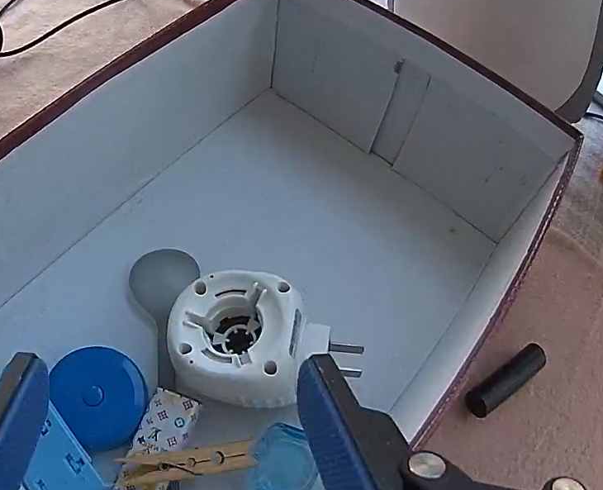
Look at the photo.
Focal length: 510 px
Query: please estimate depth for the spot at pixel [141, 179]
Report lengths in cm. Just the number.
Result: 28.1
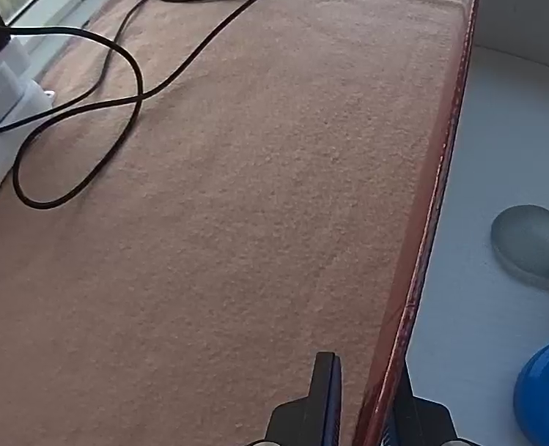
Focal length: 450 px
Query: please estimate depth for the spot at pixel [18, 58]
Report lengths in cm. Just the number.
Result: 28.0
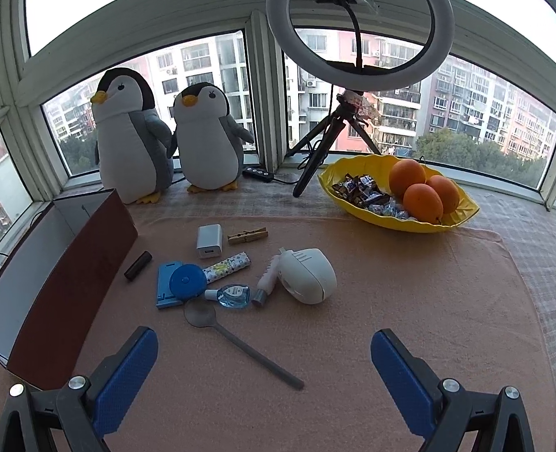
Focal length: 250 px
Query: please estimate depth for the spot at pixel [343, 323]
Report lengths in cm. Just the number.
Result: 27.3
